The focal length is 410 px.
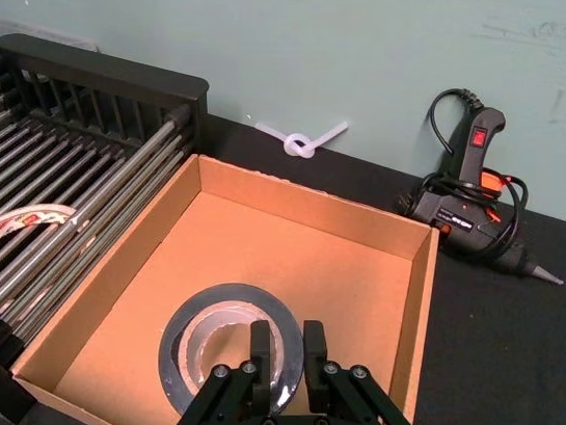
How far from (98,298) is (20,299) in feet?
0.175

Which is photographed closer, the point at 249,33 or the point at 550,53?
the point at 550,53

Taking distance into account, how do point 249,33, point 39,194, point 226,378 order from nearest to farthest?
point 226,378, point 39,194, point 249,33

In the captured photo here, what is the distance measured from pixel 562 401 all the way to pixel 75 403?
0.293 meters

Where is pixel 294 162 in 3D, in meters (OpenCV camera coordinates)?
(0.011, -0.048, 0.398)

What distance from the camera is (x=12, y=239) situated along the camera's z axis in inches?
11.74

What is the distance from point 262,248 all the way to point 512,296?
0.190 metres

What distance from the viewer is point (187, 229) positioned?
32.9 centimetres

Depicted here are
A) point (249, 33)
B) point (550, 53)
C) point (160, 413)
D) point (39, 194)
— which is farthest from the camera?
point (249, 33)

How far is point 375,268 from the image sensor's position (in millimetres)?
315

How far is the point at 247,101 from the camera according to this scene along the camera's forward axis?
41.8 centimetres

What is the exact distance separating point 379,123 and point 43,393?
1.054ft

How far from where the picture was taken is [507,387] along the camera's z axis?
0.849ft

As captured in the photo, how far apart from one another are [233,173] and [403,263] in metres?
0.153

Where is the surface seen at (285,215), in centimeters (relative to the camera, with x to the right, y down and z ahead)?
(0.1, 0.3, 34.1)

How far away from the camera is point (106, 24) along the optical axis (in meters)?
0.426

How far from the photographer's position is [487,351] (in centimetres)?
27.4

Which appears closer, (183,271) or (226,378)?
(226,378)

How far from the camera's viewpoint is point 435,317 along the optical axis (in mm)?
290

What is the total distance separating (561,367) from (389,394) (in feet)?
0.394

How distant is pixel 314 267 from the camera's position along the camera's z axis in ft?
1.023

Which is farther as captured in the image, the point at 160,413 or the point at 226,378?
the point at 160,413

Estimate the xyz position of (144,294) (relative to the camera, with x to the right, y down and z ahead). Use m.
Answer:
(-0.097, 0.058, 0.285)
